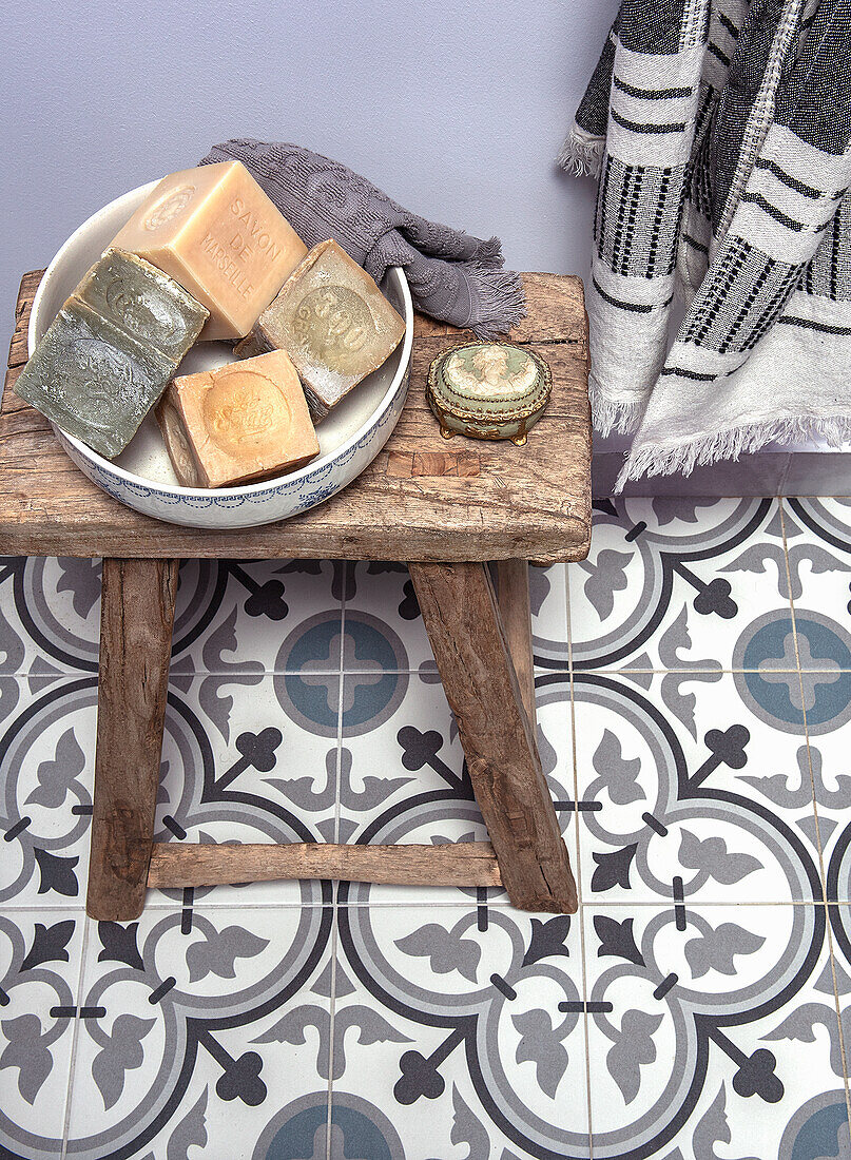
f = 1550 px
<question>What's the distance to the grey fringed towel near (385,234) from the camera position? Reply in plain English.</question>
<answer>Somewhere near 1016 millimetres.</answer>
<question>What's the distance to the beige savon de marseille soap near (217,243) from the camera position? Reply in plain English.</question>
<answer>Somewhere near 938 millimetres.</answer>
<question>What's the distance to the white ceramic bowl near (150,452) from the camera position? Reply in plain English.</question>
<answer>Somewhere near 991 millimetres.</answer>
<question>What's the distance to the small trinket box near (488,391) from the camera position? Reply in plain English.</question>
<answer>Somewhere near 1004 millimetres.</answer>
